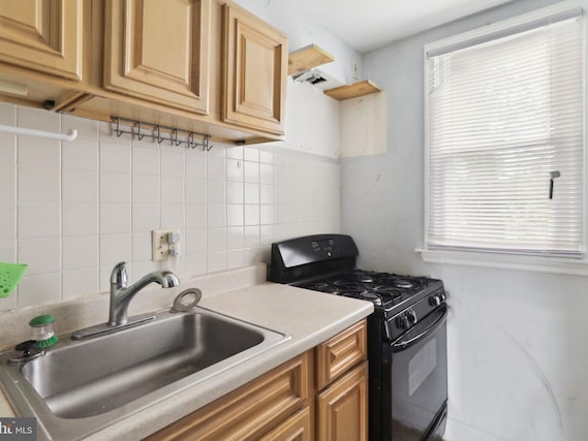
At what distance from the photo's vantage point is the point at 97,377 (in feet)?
3.33

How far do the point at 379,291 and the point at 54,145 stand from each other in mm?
1468

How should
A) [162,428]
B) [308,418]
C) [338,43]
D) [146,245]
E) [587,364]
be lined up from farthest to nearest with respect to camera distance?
[338,43]
[587,364]
[146,245]
[308,418]
[162,428]

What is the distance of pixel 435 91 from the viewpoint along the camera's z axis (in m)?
1.92

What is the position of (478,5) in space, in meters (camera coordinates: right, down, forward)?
(1.02, -1.18, 1.73)

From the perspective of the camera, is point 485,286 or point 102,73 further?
point 485,286

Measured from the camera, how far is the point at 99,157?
113 centimetres

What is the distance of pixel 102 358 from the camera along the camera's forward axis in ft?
3.38

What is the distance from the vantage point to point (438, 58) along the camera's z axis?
6.29ft

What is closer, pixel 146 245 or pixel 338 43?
pixel 146 245

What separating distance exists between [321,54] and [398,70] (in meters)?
0.75

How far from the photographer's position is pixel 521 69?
166 centimetres

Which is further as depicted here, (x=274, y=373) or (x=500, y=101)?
(x=500, y=101)

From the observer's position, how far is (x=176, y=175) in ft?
4.42

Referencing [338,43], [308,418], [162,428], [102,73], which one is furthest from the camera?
[338,43]

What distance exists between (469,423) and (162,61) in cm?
235

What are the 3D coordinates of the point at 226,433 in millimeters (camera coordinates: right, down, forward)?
(-172, 545, 813)

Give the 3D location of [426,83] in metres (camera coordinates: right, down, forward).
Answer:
(0.82, -0.85, 1.95)

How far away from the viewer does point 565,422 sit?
1568mm

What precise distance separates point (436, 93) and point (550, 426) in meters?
1.90

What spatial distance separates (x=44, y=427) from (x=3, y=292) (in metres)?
0.53

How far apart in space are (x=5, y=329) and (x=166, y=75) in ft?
2.91

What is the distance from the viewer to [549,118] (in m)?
1.58
